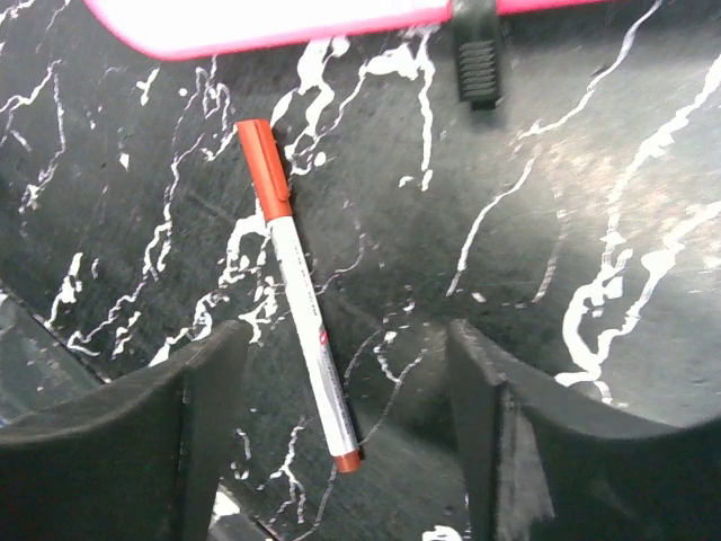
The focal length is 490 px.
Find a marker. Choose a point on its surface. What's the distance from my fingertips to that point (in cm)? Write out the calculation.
Where the fingertips would meet: at (344, 333), depth ≈ 14.9 cm
Marker: at (255, 130), depth ≈ 18.2 cm
Forward = object depth − fingertip depth = 18.2 − 14.9 = 3.3 cm
Right of the fingertips ≈ -3.5 cm
Down from the fingertips ≈ -7.2 cm
Distance = √(forward² + right² + down²) = √(3.3² + (-3.5)² + (-7.2)²) = 8.7 cm
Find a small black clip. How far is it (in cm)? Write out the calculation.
Location: (477, 28)
Opposite edges: (455, 54), (499, 54)
Span in the image = 499 − 455 = 44 px
True span ≈ 1.2 cm
Distance = focal length × true span / span in the image = 490 × 1.2 / 44 = 13.4 cm
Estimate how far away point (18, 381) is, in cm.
25.5
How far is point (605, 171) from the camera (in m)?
0.155
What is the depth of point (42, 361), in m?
0.248
